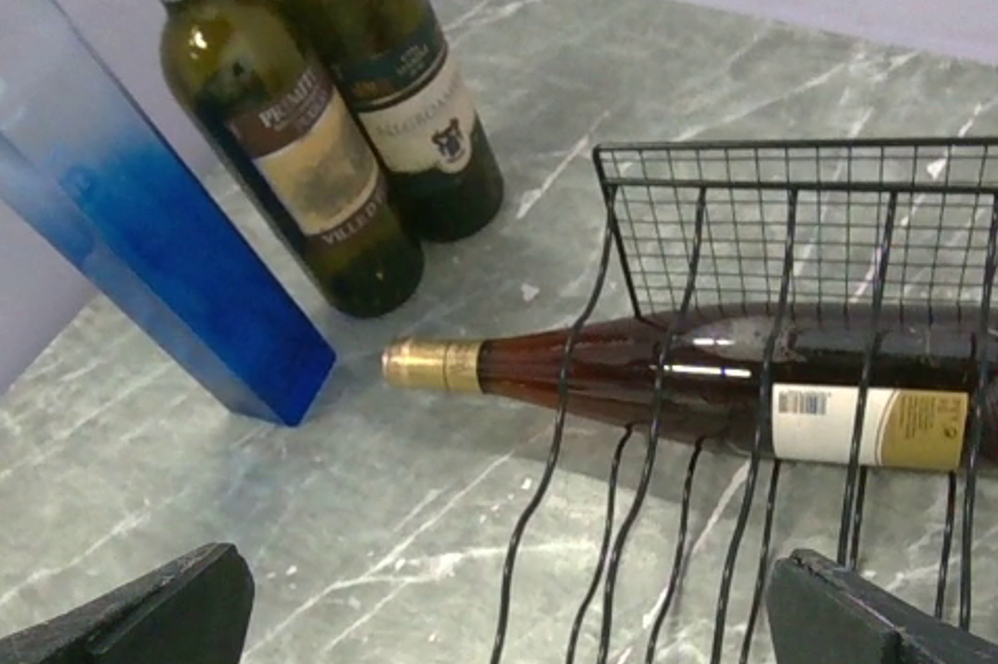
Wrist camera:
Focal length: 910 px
fingertip proximity the wine bottle @ [921, 351] or the gold foil @ [424, 362]:
wine bottle
